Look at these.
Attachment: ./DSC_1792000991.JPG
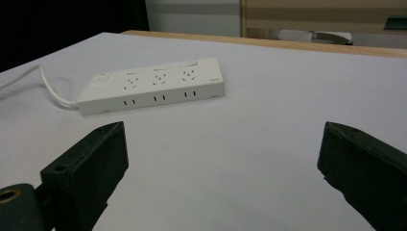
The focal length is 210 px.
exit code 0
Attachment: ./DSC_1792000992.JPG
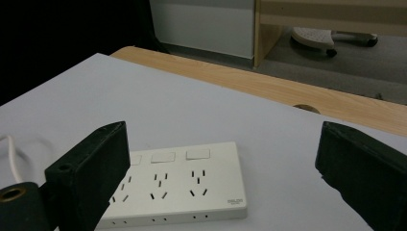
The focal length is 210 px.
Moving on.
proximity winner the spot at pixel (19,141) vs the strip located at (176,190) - The strip located at (176,190)
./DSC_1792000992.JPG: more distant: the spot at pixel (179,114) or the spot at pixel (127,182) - The spot at pixel (179,114)
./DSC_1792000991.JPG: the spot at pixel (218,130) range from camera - 24.6 centimeters
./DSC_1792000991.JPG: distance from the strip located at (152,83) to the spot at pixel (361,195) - 27.9 centimeters
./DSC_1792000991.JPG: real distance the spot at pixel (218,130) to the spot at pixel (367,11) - 138.4 centimeters
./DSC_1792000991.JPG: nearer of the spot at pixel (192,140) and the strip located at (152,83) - The spot at pixel (192,140)
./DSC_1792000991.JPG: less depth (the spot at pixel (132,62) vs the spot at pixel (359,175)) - The spot at pixel (359,175)
